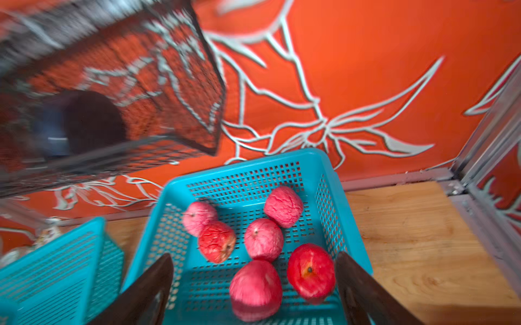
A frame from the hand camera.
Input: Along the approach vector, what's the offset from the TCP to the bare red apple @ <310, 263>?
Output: Looks like 11.1 cm.
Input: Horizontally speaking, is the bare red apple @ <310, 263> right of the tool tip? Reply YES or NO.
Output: YES.
